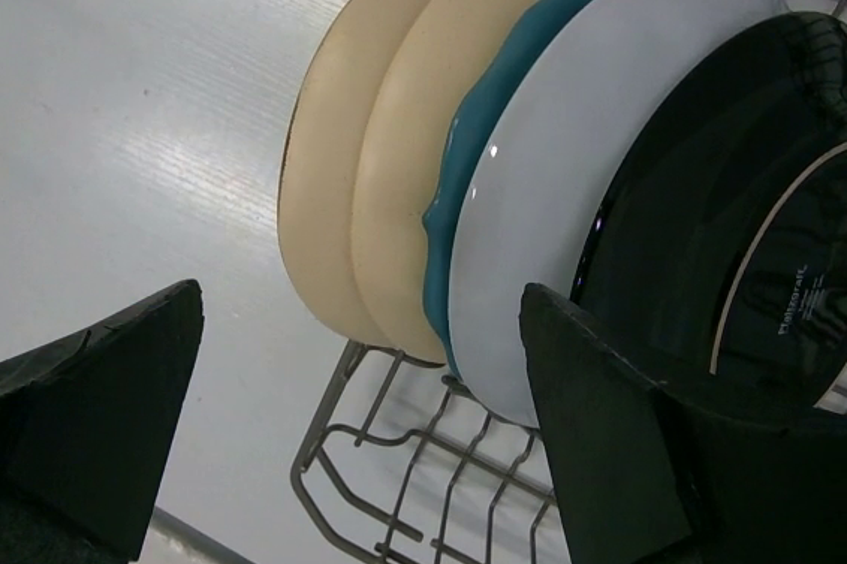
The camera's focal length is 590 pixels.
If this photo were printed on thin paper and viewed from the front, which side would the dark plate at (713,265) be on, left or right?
Right
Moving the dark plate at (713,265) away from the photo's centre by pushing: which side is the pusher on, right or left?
Left
